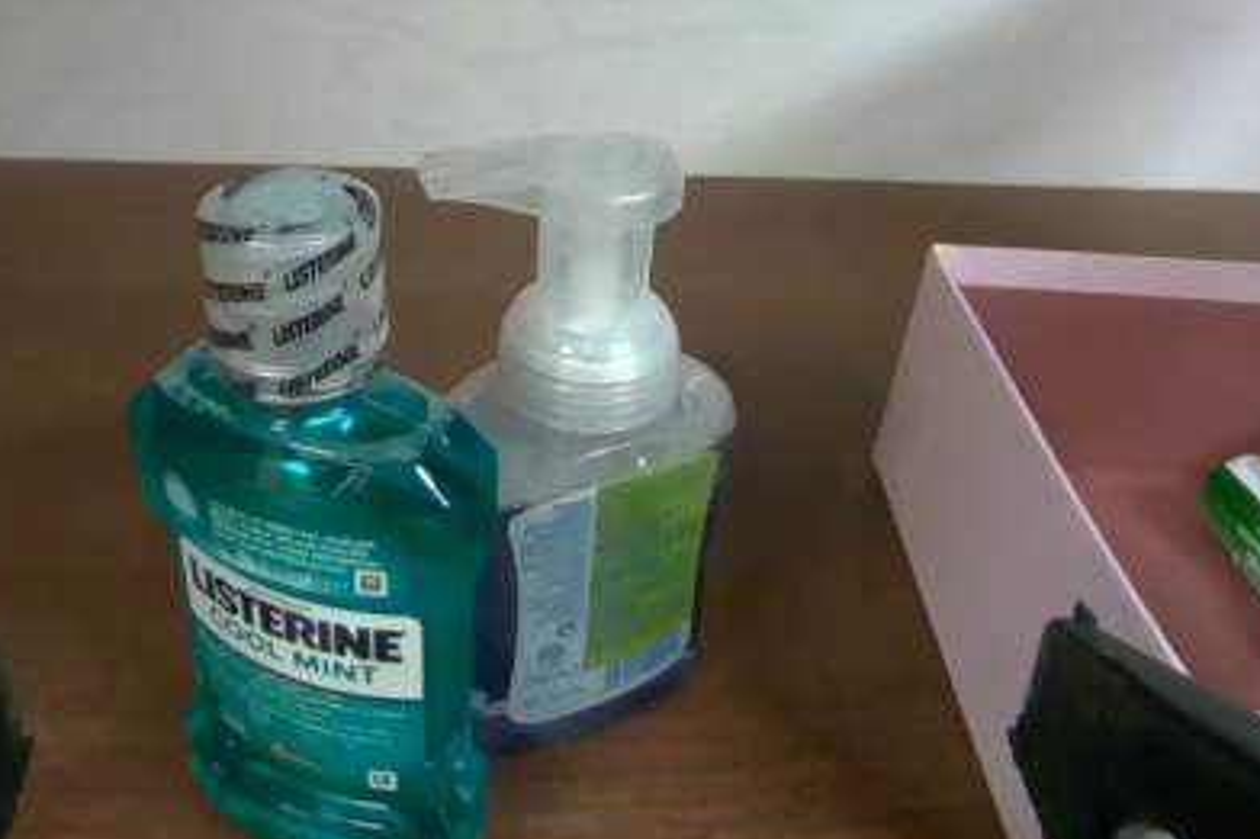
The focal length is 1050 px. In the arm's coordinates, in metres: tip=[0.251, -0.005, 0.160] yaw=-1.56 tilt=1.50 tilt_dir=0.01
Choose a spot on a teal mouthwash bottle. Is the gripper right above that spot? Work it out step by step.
Teal mouthwash bottle: at (316, 467)
Spot straight below the gripper: below the image
Gap right in the image ≈ -0.035 m
Gap up in the image ≈ 0.081 m
Image right, in the arm's axes = (cos(yaw), sin(yaw)) = (cos(-1.56), sin(-1.56)) = (0.011, -1.000)
Image up, in the arm's axes = (-sin(yaw), cos(yaw)) = (1.000, 0.011)
Move = gap right * image right + gap up * image up = -0.035 * (0.011, -1.000) + 0.081 * (1.000, 0.011) = (0.081, 0.036) m
Goal = tip + move = (0.251, -0.005) + (0.081, 0.036) = (0.332, 0.031) m
Length of the move = sqrt(0.081^2 + 0.036^2) = 0.089 m
Lined up (within 0.02 m)? 0.089 >= 0.02, so no
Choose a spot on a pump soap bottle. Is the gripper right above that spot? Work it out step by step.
Pump soap bottle: at (602, 413)
Spot straight below the gripper: below the image
Gap right in the image ≈ 0.019 m
Gap up in the image ≈ 0.123 m
Image right, in the arm's axes = (cos(yaw), sin(yaw)) = (cos(-1.56), sin(-1.56)) = (0.011, -1.000)
Image up, in the arm's axes = (-sin(yaw), cos(yaw)) = (1.000, 0.011)
Move = gap right * image right + gap up * image up = 0.019 * (0.011, -1.000) + 0.123 * (1.000, 0.011) = (0.123, -0.018) m
Goal = tip + move = (0.251, -0.005) + (0.123, -0.018) = (0.374, -0.023) m
Length of the move = sqrt(0.123^2 + (-0.018)^2) = 0.124 m
Lined up (within 0.02 m)? 0.124 >= 0.02, so no
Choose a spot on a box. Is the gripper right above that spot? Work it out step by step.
Box: at (1100, 371)
Spot straight below the gripper: below the image
Gap right in the image ≈ 0.208 m
Gap up in the image ≈ 0.242 m
Image right, in the arm's axes = (cos(yaw), sin(yaw)) = (cos(-1.56), sin(-1.56)) = (0.011, -1.000)
Image up, in the arm's axes = (-sin(yaw), cos(yaw)) = (1.000, 0.011)
Move = gap right * image right + gap up * image up = 0.208 * (0.011, -1.000) + 0.242 * (1.000, 0.011) = (0.244, -0.205) m
Goal = tip + move = (0.251, -0.005) + (0.244, -0.205) = (0.495, -0.210) m
Length of the move = sqrt(0.244^2 + (-0.205)^2) = 0.319 m
Lined up (within 0.02 m)? 0.319 >= 0.02, so no
